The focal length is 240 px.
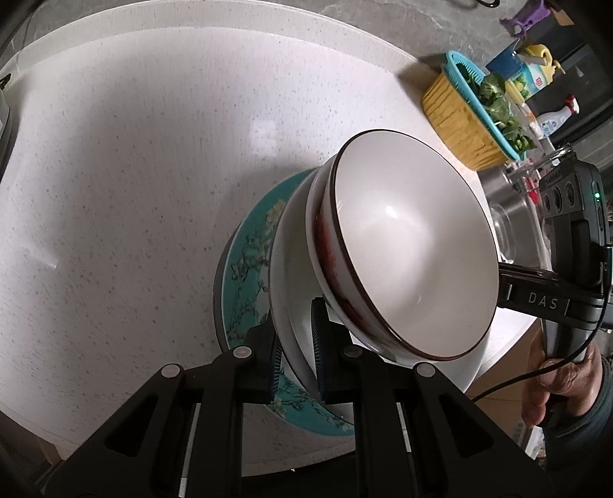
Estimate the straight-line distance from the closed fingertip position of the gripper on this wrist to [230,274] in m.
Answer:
0.047

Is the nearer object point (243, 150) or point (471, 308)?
point (471, 308)

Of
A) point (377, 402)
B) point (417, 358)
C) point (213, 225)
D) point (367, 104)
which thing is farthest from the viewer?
point (367, 104)

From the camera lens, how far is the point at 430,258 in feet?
0.512

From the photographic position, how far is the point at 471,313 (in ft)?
0.402

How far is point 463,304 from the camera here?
132 mm

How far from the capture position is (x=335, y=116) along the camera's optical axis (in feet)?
0.847

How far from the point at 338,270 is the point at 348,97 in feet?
1.010

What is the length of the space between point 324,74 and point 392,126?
5.27 inches

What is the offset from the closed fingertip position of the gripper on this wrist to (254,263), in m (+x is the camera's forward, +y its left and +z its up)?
(0.019, 0.029, 0.026)

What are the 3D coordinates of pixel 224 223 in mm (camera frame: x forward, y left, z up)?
(175, 59, 20)

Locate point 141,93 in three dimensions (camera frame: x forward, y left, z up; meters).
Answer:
(0.171, 0.175, 0.172)

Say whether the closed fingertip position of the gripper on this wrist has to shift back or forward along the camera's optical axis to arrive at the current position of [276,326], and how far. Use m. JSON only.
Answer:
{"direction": "back", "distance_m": 0.034}

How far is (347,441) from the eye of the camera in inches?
6.49

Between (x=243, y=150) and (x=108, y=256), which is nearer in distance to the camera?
(x=108, y=256)

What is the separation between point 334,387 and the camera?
64 mm

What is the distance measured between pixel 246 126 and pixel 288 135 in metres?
0.043

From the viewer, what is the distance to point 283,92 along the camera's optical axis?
0.241m

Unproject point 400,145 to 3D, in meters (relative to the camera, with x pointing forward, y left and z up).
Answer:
(0.129, -0.063, 0.066)

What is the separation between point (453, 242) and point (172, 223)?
0.212 metres

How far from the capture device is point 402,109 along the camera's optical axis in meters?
0.345

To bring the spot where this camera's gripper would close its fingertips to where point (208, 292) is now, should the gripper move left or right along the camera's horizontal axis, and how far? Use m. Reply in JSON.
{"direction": "left", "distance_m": 0.066}

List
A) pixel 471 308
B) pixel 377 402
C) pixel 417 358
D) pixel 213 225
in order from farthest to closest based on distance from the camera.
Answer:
pixel 213 225, pixel 471 308, pixel 417 358, pixel 377 402

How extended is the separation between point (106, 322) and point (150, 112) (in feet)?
0.646

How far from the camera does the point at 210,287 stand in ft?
0.532

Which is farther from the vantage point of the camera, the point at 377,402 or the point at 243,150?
the point at 243,150

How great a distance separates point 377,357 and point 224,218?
0.148 m
